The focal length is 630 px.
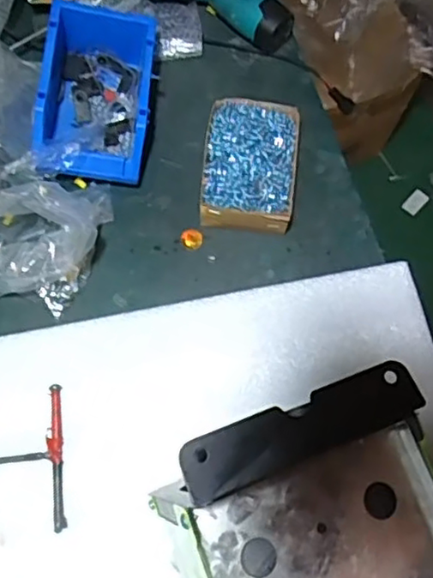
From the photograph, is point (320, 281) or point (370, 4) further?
point (370, 4)

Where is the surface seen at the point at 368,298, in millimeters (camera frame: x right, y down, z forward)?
(159, 9, 658)

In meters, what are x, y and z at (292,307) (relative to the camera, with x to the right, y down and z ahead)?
(0.079, 0.019, 0.653)

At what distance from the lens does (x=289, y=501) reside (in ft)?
1.167

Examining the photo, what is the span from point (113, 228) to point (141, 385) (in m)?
0.175

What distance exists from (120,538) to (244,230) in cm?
32.9

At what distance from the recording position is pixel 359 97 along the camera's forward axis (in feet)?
4.713

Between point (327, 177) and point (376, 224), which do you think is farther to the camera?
point (376, 224)

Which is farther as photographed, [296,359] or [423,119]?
[423,119]

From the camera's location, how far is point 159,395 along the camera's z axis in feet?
2.031

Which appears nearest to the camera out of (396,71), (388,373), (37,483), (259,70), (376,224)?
(388,373)

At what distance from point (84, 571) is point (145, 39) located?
544 millimetres

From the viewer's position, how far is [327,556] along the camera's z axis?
352mm

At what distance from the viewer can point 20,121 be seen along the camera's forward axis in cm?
65.8

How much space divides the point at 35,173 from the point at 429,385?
1.465 feet

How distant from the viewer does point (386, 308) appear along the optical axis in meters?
0.653

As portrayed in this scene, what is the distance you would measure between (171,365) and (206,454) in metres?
0.319

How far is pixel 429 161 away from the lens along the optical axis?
4.952 feet

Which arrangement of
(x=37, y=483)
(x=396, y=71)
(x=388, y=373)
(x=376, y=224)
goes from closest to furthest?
1. (x=388, y=373)
2. (x=37, y=483)
3. (x=396, y=71)
4. (x=376, y=224)

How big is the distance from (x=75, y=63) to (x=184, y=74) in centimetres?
12.9

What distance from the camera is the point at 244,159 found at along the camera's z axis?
0.657 metres

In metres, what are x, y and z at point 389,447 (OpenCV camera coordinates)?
(0.102, 0.093, 0.377)

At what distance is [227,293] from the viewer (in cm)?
65.3
